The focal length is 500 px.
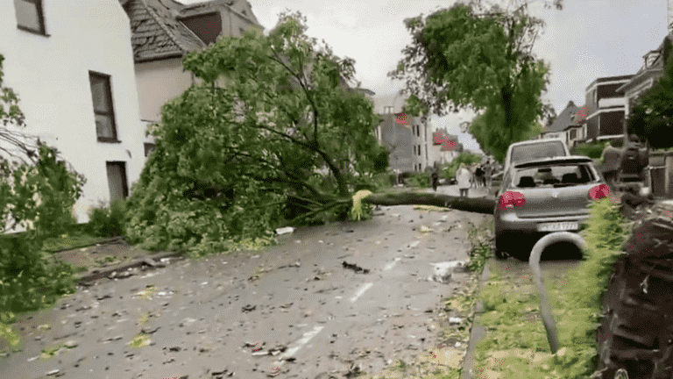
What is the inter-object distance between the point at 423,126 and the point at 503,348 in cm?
7660

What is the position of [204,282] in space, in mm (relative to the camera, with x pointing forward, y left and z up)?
(9070, 2397, -1680)

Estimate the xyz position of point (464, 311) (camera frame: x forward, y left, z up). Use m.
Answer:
(6.16, -1.58, -1.50)

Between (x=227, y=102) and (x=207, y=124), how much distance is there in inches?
43.1

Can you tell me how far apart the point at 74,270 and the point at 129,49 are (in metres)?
12.6

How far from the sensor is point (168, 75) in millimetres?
24219

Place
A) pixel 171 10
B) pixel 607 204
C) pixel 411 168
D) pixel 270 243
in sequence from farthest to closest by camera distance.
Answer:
pixel 411 168
pixel 171 10
pixel 270 243
pixel 607 204

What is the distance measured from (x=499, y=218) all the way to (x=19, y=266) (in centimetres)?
741

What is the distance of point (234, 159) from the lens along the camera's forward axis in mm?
13523

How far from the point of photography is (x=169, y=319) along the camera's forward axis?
680 cm

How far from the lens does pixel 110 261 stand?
1173 cm

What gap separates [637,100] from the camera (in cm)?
1895

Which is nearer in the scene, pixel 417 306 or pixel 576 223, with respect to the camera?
pixel 417 306

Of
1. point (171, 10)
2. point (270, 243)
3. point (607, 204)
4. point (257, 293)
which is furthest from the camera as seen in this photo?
point (171, 10)

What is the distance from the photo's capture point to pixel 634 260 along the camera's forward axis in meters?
1.83

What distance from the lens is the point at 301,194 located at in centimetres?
1435

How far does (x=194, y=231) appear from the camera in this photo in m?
12.1

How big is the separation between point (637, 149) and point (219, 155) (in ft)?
33.0

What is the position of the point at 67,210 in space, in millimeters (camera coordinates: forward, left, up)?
(7082, 3823, -305)

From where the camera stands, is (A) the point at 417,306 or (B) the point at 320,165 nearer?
(A) the point at 417,306

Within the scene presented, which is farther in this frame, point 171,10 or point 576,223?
point 171,10

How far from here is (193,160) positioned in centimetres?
1190

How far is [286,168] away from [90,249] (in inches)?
226
